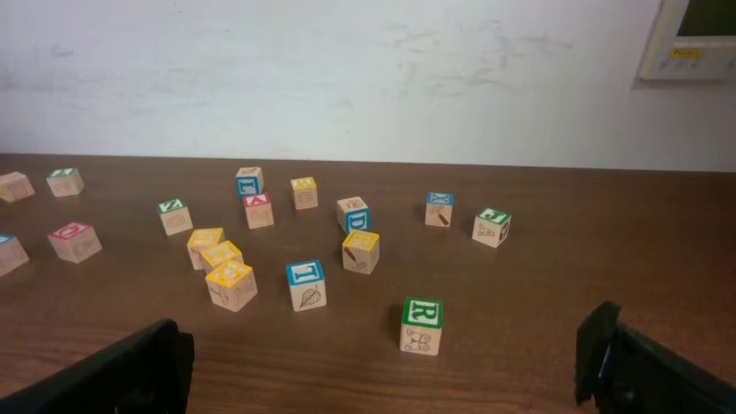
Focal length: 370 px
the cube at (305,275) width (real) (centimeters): 2.9
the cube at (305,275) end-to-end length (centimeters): 4.2
